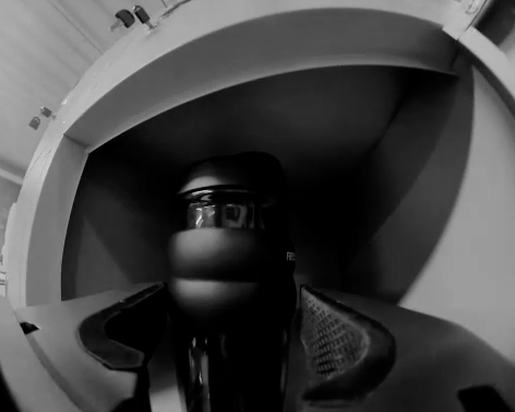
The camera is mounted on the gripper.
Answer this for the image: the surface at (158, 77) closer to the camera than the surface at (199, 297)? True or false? True.
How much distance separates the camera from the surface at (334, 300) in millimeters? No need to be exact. 84 millimetres.
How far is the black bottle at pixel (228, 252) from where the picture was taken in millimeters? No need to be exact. 93 millimetres.
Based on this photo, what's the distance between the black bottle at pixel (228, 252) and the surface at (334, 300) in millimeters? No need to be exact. 67 millimetres.
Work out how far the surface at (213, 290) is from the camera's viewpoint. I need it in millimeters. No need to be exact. 88 millimetres.
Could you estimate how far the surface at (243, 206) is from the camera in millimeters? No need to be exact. 106 millimetres.
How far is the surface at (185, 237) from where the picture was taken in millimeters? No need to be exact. 96 millimetres.
